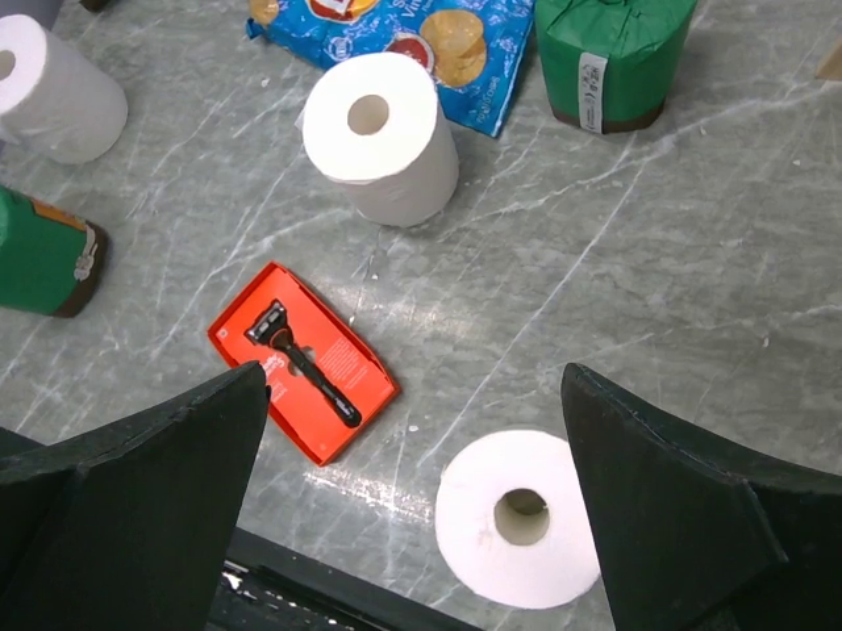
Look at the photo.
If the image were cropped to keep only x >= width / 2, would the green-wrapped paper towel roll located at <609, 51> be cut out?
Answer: no
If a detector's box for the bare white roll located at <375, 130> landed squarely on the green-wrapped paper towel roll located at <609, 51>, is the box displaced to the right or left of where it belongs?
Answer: right
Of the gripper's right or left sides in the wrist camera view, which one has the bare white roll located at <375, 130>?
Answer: left
